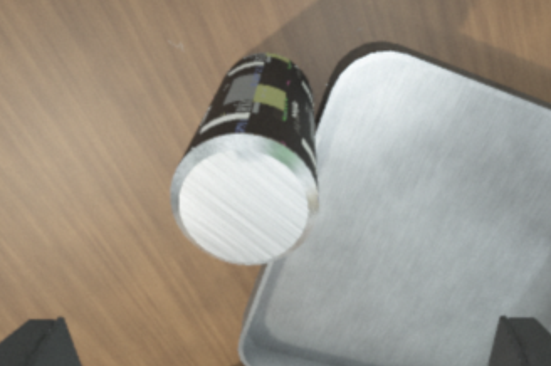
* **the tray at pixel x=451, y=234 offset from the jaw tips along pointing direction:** 198 millimeters
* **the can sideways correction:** Left by 15 millimeters
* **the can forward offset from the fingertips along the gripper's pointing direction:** 65 millimeters
